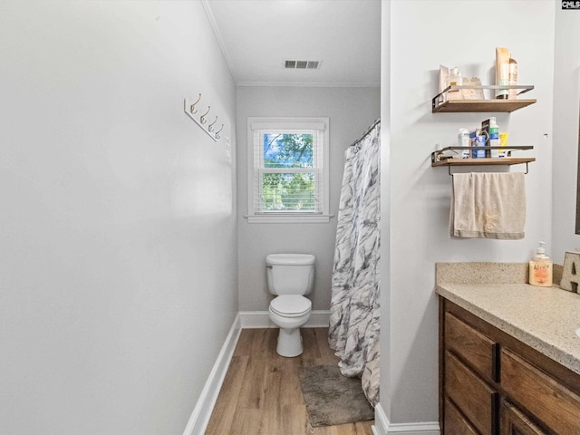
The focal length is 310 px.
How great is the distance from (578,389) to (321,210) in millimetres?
2387

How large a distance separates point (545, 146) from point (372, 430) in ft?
5.54

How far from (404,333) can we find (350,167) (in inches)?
61.6

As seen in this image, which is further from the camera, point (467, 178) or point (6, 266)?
point (467, 178)

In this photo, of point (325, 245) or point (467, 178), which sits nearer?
point (467, 178)

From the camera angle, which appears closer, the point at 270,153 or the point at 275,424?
the point at 275,424

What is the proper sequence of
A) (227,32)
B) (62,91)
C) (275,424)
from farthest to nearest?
(227,32) > (275,424) > (62,91)

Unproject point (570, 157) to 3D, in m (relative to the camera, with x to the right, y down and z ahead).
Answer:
(1.26, -0.27, 1.38)

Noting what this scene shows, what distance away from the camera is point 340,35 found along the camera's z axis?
218cm

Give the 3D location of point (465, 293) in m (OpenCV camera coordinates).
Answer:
(0.74, 0.32, 1.30)

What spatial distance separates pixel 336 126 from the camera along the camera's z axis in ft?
9.89

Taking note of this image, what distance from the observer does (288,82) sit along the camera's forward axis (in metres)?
2.96

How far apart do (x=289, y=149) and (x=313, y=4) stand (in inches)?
53.0

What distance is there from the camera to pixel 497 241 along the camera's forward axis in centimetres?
147

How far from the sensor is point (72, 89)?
674 mm

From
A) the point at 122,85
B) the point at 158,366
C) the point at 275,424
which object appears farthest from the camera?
the point at 275,424

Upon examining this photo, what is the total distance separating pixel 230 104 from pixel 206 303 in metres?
1.74

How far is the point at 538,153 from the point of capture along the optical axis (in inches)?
57.8

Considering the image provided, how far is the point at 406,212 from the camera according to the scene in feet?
4.84

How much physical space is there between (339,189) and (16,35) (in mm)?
2697

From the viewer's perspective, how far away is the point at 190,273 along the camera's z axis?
1.50 meters

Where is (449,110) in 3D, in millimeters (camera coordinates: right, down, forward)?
(745, -503, 1435)

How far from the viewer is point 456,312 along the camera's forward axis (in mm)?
1327
